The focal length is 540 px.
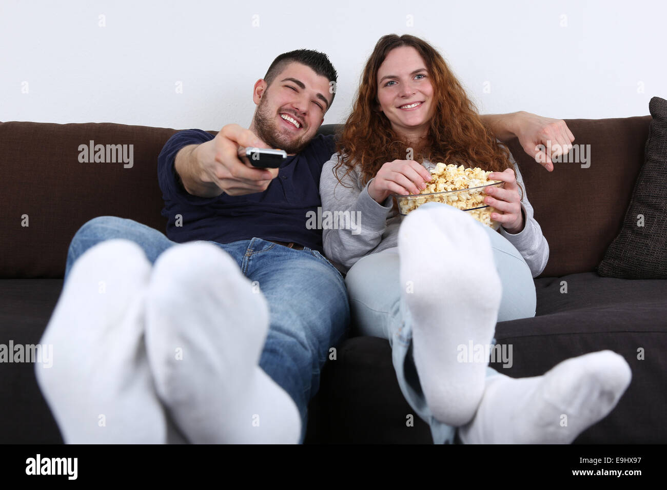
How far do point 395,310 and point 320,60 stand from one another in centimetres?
102

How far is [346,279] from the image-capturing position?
1.17 meters

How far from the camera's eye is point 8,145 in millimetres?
1497

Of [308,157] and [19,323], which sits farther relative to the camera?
[308,157]

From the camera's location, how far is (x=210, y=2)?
1891 millimetres

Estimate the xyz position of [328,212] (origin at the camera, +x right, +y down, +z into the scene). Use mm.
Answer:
(-12, -80, 1342)

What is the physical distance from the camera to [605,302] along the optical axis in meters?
1.25

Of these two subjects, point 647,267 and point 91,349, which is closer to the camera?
point 91,349

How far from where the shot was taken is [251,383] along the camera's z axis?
0.58 m

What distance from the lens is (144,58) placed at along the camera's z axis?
1881 mm

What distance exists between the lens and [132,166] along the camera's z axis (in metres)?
1.52

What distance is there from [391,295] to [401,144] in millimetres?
675

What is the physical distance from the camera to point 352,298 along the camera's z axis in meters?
1.09

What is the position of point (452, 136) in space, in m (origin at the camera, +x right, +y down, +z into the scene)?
(0.32, -0.29, 1.46)

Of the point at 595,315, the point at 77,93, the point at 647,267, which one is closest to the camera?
the point at 595,315

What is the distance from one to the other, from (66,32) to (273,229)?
1200 mm

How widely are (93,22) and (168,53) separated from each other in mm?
276

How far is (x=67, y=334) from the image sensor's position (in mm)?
527

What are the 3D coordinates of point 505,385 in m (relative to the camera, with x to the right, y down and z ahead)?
(0.21, 0.17, 0.65)

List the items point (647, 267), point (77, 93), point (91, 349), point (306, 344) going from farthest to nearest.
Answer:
point (77, 93) → point (647, 267) → point (306, 344) → point (91, 349)

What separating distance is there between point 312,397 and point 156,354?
0.44 meters
